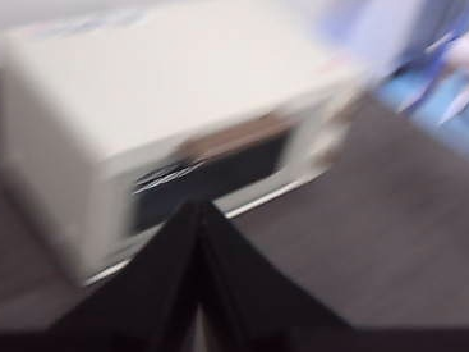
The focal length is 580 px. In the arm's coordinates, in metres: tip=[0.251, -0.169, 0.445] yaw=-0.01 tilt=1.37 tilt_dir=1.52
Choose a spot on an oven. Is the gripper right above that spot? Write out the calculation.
Oven: pixel (164, 120)
Where the gripper would land: below the image
Gap right in the image ≈ 0.011 m
Gap up in the image ≈ 0.345 m
Image right, in the arm's axes = (cos(yaw), sin(yaw)) = (cos(-0.01), sin(-0.01)) = (1.000, -0.010)
Image up, in the arm's axes = (-sin(yaw), cos(yaw)) = (0.010, 1.000)
Move = gap right × image right + gap up × image up = 0.011 × (1.000, -0.010) + 0.345 × (0.010, 1.000) = (0.014, 0.345) m
Target = tip + move = (0.251, -0.169) + (0.014, 0.345) = (0.265, 0.176) m
Length of the move = √(0.014² + 0.345²) = 0.345 m
Lined up (within 0.02 m)? 0.345 ≥ 0.02, so no
